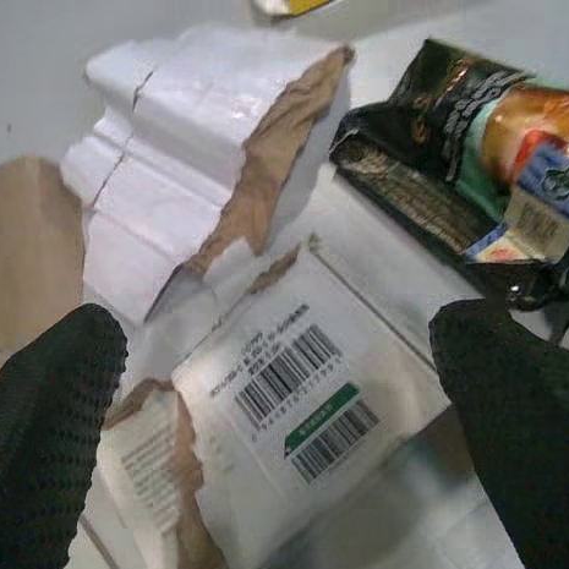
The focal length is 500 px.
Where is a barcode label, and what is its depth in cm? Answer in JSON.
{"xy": [355, 422], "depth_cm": 13.6}
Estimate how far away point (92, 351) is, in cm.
8.6
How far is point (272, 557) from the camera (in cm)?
13.6
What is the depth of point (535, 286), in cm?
13.7
